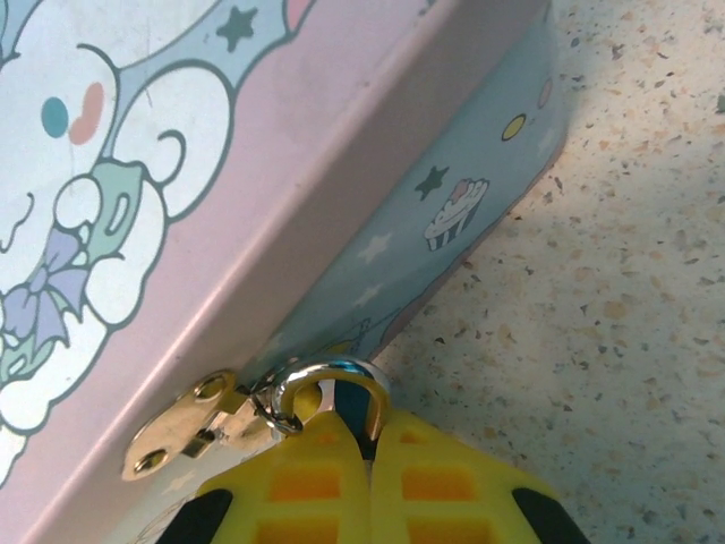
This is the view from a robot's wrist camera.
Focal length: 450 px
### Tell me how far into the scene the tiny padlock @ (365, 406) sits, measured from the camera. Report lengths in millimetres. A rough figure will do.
Approximately 86 mm.

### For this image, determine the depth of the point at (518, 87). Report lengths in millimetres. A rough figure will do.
Approximately 66 mm.

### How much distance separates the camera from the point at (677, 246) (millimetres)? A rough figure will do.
Approximately 93 mm.

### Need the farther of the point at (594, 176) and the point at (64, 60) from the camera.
The point at (594, 176).

